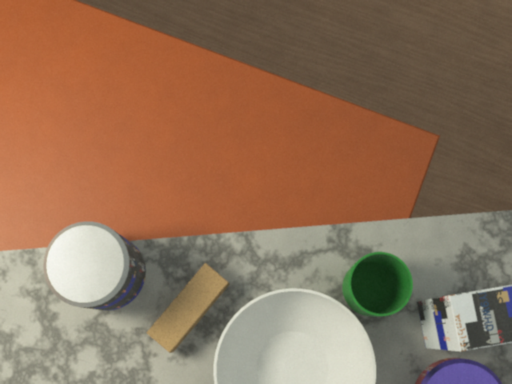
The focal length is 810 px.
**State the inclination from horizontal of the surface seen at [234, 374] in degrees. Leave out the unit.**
49

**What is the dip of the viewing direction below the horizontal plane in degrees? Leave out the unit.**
80

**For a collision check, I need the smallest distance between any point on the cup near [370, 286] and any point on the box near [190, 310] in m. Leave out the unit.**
0.110

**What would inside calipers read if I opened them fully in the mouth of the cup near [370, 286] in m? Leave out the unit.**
0.054

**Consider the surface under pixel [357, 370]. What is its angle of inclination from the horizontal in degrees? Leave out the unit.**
53

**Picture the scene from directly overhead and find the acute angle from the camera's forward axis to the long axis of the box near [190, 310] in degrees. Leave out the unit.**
42

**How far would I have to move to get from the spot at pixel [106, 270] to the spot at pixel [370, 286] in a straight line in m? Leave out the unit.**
0.262

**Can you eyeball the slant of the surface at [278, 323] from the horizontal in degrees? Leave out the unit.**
39

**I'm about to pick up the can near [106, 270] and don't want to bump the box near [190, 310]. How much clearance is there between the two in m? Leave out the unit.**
0.033

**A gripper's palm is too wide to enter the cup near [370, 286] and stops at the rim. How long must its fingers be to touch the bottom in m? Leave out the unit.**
0.068

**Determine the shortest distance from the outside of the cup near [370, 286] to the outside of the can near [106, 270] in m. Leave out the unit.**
0.192

